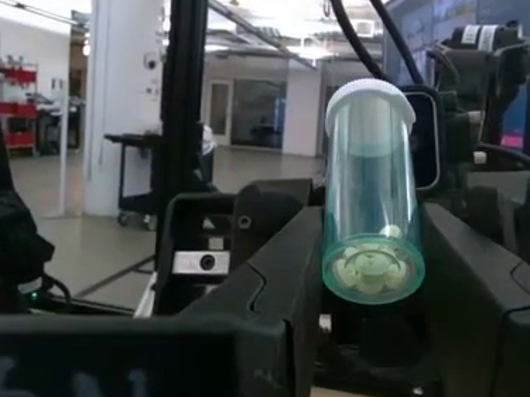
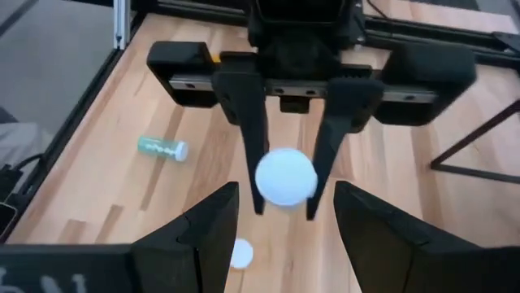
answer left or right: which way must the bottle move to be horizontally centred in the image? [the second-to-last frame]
left
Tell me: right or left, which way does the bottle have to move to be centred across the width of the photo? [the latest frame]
right
